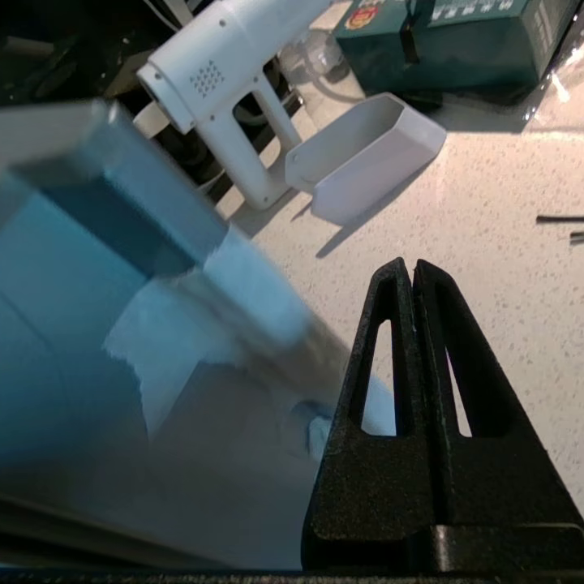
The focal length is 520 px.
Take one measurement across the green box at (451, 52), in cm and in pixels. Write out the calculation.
Real span: about 23.7 cm
Endpoints: (342, 52), (554, 52)
Span in pixels = 554 - 342 = 212 px
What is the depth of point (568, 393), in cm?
33.9
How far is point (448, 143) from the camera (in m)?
0.54
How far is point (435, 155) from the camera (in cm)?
53.4
